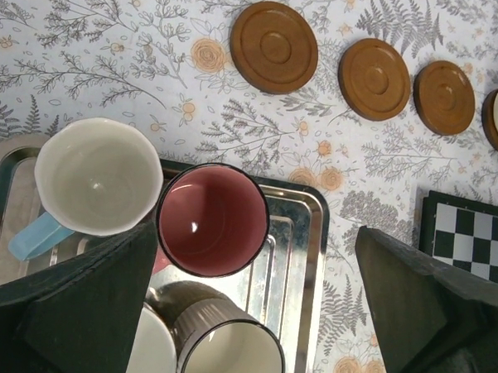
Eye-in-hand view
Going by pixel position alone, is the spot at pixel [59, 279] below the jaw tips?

Yes.

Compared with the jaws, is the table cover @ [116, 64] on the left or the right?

Left.

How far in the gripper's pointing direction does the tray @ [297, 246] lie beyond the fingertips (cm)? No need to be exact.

Around 14 centimeters.

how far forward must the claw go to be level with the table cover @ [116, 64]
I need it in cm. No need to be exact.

Around 25 centimeters.

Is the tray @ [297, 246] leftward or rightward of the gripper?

Right.

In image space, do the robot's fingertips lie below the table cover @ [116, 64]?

Yes.

